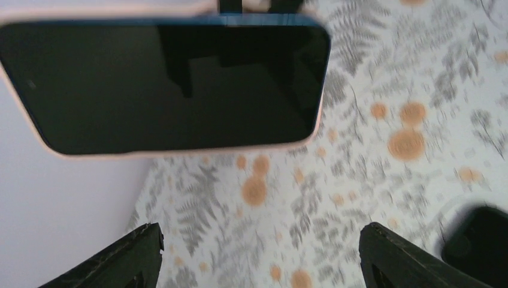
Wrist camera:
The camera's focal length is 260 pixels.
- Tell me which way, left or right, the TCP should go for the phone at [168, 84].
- From the hand's current position, the phone at [168, 84] is to the left.
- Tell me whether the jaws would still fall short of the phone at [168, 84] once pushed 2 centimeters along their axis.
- Yes
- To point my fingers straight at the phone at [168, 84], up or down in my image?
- In the camera picture, the vertical way to aim at the phone at [168, 84] is up.
